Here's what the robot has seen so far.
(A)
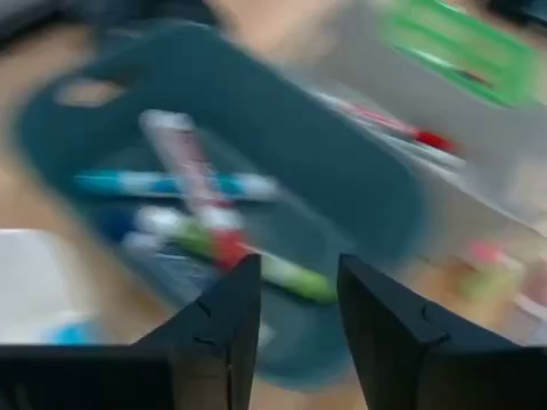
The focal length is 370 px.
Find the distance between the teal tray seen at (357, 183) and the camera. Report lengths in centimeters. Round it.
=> 25 centimeters.
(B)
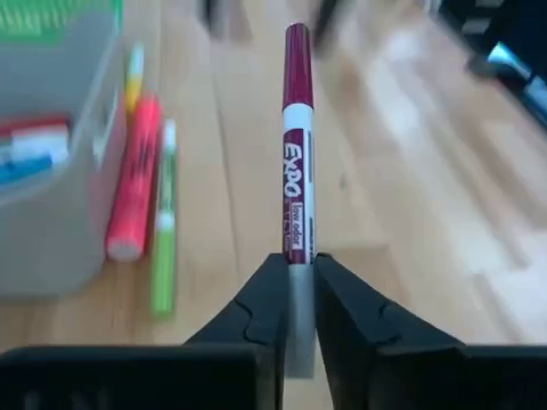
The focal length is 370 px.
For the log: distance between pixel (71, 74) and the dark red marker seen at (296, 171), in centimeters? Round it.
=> 18 centimeters.
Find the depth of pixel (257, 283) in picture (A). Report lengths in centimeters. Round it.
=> 9 centimeters.
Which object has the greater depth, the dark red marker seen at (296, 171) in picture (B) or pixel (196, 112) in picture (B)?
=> Pixel (196, 112) in picture (B).
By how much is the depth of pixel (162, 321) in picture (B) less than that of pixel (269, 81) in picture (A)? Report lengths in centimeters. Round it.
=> 6 centimeters.
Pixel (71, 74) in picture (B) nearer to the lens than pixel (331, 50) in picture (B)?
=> Yes.
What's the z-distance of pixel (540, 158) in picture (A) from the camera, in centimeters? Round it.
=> 38 centimeters.
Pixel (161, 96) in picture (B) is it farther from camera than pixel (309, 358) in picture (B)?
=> Yes.
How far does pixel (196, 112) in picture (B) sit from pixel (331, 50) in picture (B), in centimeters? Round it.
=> 17 centimeters.
